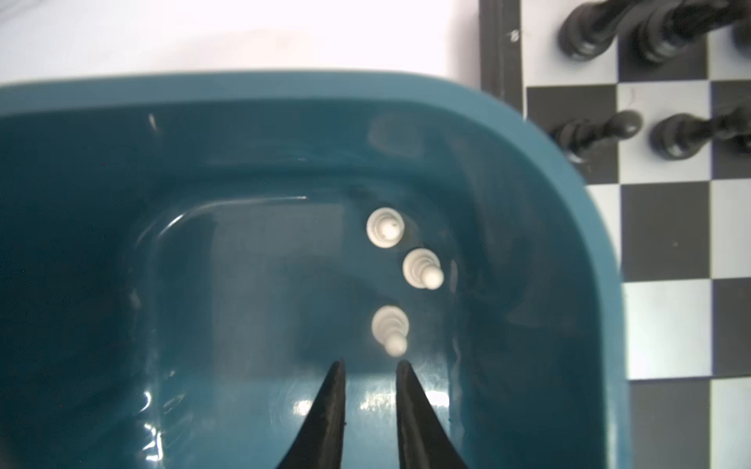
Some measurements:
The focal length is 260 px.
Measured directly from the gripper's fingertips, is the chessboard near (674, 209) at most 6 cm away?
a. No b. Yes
a
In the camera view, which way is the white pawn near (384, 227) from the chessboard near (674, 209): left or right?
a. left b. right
a
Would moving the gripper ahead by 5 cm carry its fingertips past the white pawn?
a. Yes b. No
a
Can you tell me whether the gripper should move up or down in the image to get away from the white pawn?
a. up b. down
b
